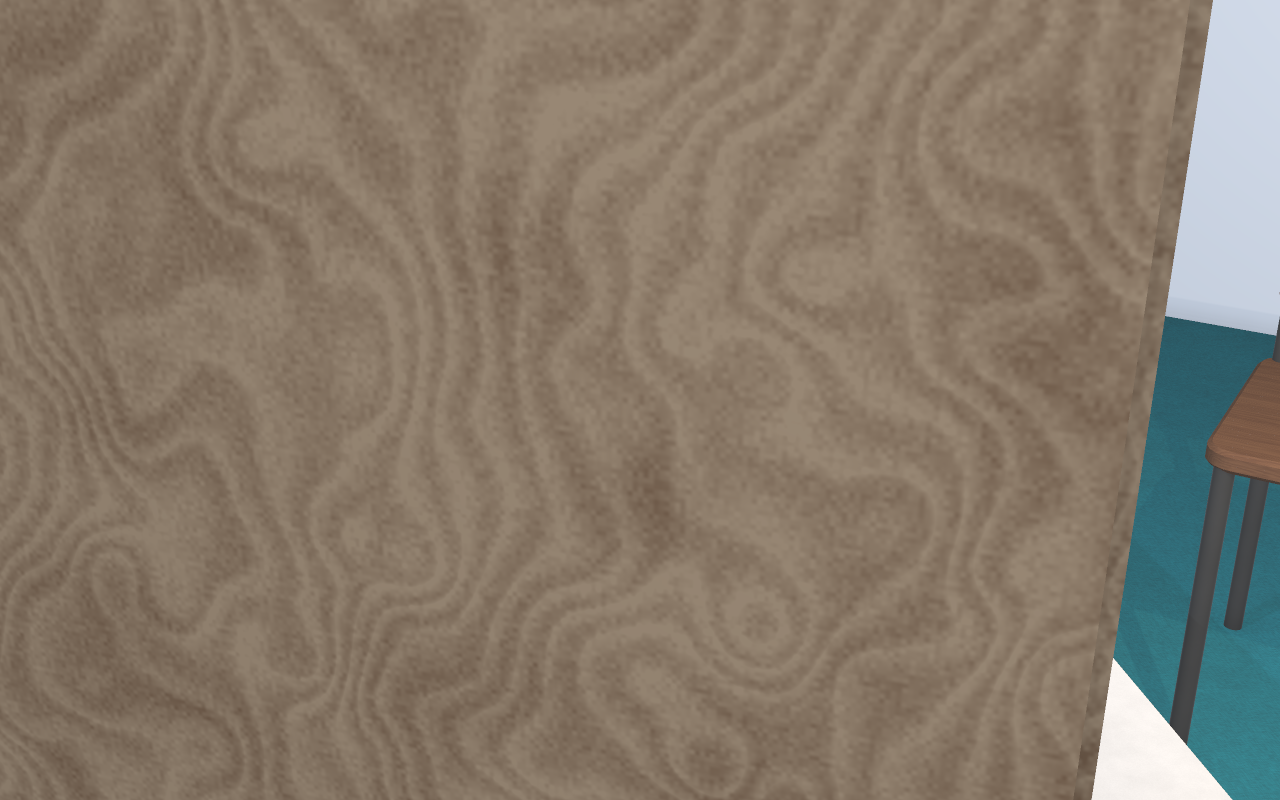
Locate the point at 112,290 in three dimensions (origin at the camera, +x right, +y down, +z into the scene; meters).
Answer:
(-0.109, -0.023, 0.310)

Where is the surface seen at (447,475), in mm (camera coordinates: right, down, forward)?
(-39, 15, 301)

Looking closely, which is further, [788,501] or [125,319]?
[125,319]

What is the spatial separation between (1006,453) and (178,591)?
0.607 ft

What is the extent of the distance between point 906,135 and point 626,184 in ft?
0.165

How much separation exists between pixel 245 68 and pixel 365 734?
0.481ft

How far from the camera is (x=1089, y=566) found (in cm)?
26.6

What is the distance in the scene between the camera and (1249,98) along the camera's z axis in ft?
11.708

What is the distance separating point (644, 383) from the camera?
28.0cm

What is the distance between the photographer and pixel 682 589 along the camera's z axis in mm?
294

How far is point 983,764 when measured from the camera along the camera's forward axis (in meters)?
0.287

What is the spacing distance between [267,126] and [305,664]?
0.393 feet

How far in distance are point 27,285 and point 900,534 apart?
188 millimetres

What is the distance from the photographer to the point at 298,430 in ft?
1.011

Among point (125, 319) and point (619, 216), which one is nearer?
point (619, 216)

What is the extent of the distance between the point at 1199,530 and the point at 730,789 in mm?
2628

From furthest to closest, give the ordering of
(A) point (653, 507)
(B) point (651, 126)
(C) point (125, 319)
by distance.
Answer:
1. (C) point (125, 319)
2. (A) point (653, 507)
3. (B) point (651, 126)

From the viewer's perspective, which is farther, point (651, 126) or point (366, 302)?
point (366, 302)

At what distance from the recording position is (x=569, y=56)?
26.1 cm

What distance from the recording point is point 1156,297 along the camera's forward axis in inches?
9.83

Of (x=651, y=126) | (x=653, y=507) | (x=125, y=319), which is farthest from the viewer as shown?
(x=125, y=319)

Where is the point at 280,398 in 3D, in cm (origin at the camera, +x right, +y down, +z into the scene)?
(-7.4, 0.0, 30.6)

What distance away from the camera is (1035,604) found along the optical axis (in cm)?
27.2
